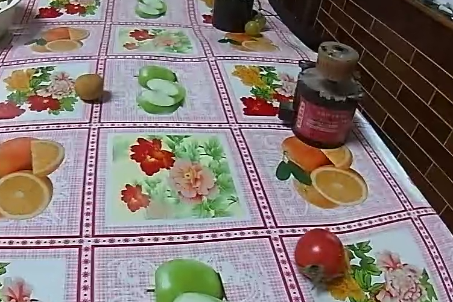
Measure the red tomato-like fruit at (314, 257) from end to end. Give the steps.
True span ≈ 3.0 cm
Opposite edges: (298, 266), (342, 244)
Apparent span = sqrt((342 - 298)^2 + (266 - 244)^2) = 49 px
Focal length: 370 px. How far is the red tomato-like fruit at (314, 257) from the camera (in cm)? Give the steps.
Distance from the camera = focal length * true span / apparent span = 370 * 3.0 / 49 = 22.7 cm
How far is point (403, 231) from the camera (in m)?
0.258
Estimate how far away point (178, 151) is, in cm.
29.5
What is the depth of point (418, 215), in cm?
26.8
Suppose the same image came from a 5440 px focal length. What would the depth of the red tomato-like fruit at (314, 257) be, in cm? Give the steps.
Distance from the camera = focal length * true span / apparent span = 5440 * 3.0 / 49 = 333.1 cm
